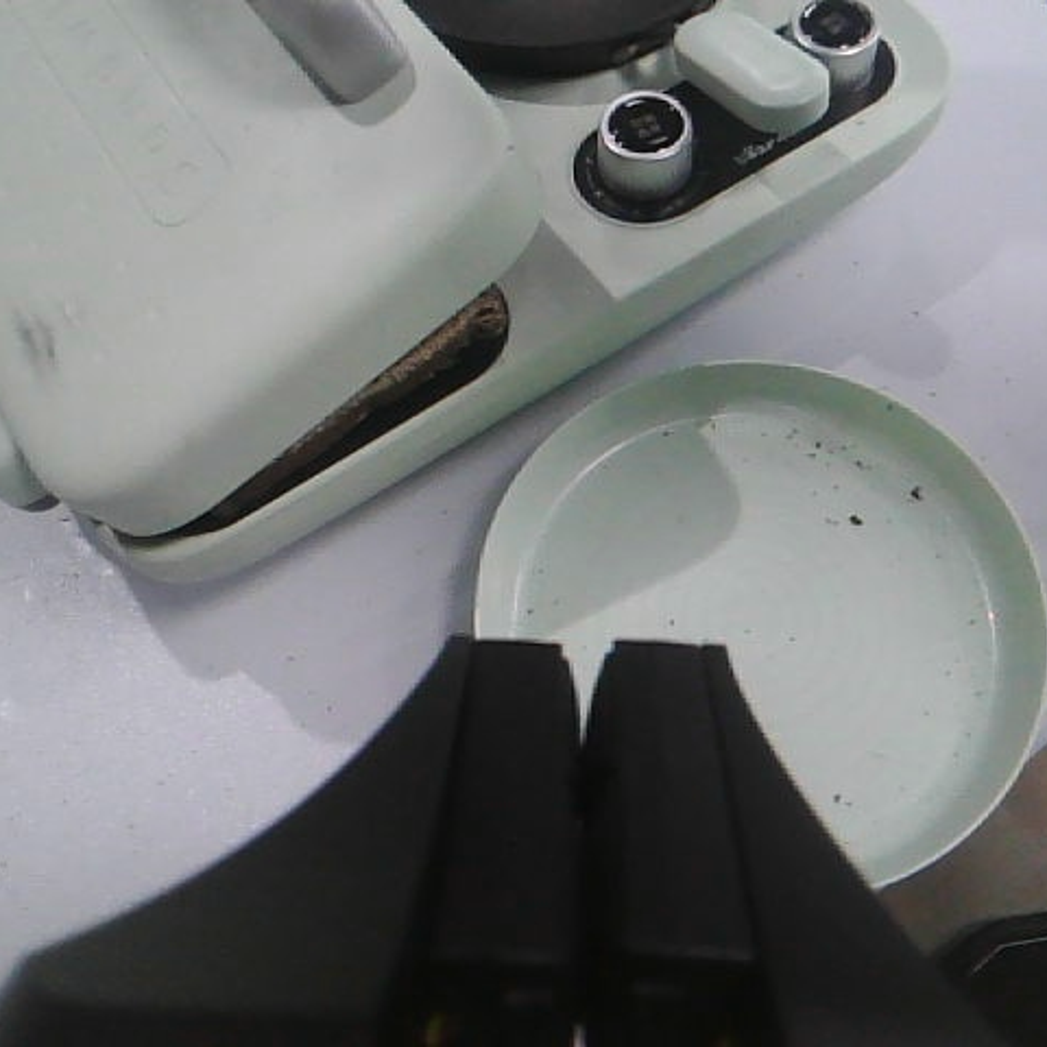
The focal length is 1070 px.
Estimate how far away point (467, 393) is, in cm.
35.0
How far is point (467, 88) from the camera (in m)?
0.298
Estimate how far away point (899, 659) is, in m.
0.357
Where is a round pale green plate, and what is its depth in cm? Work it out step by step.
Pixel: (768, 511)
Opposite edges: (556, 434), (1033, 737)
Size in pixels = √((1033 − 556)² + (737 − 434)²) = 565 px
Actual size ≈ 18.3 cm
Distance from the camera = focal length × actual size / size in pixels = 1070 × 18.3 / 565 = 34.7 cm
